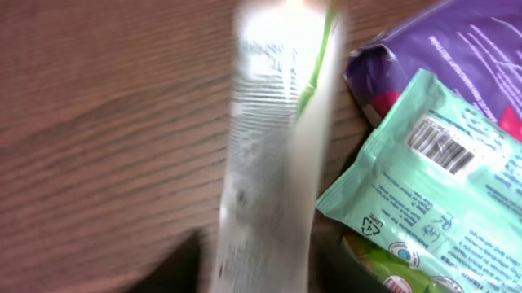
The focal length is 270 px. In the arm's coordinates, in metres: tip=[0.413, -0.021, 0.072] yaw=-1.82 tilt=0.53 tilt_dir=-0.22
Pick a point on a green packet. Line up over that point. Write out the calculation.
Green packet: at (426, 194)
Spot straight below the gripper: (260, 210)
Gap right in the picture ~ 0.073 m
Gap up in the picture ~ 0.017 m
Picture right, in the arm's axes = (cos(yaw), sin(yaw)) = (cos(-1.82), sin(-1.82)) = (-0.247, -0.969)
Picture up, in the arm's axes = (-sin(yaw), cos(yaw)) = (0.969, -0.247)
Move = gap right * picture right + gap up * picture up = 0.073 * (-0.247, -0.969) + 0.017 * (0.969, -0.247) = (-0.002, -0.075) m
Target = tip + move = (0.413, -0.021) + (-0.002, -0.075) = (0.411, -0.096) m
Distance to move = sqrt((-0.002)**2 + (-0.075)**2) = 0.075 m
Lined up already (within 0.02 m)? 0.075 >= 0.02, so no
